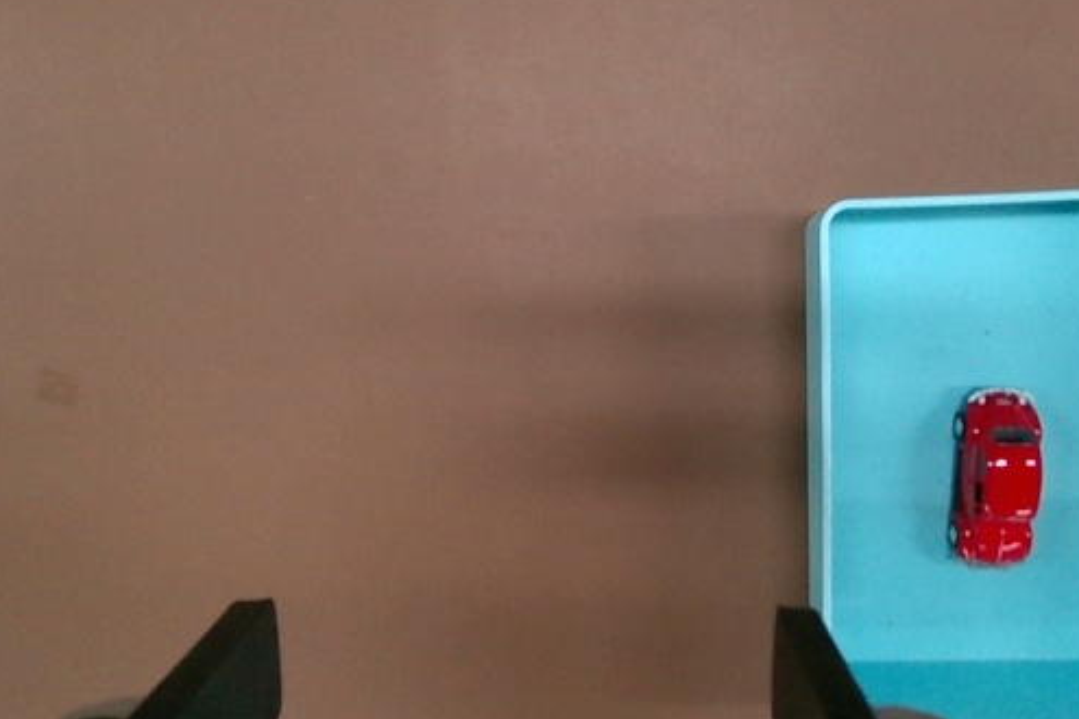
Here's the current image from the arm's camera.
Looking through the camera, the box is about 44.7 centimetres away.
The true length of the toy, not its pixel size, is 10.7 centimetres.
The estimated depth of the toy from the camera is 49.3 centimetres.
